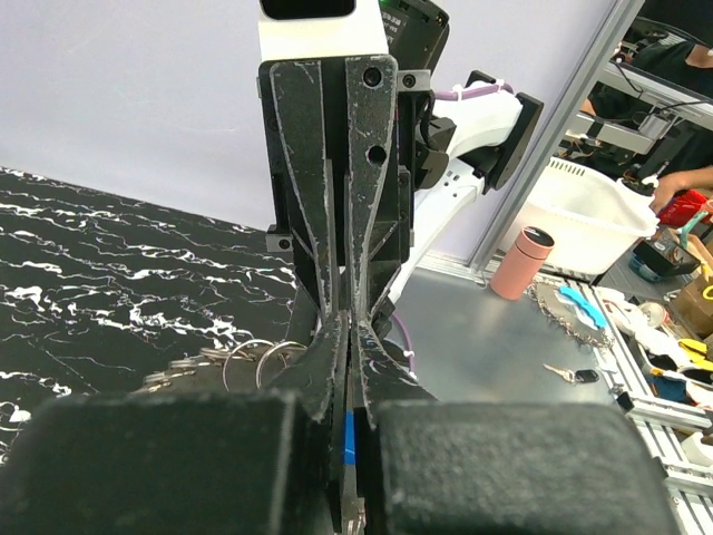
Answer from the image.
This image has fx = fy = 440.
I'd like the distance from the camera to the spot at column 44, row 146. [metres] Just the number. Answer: 0.771
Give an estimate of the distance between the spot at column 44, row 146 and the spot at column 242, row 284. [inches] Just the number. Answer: 18.2
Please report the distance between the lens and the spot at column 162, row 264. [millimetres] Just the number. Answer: 674
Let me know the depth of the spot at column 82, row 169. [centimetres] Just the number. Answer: 79.2
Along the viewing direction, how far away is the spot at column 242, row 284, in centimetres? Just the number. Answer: 68.7
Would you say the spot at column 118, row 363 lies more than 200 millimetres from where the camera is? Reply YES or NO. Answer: YES
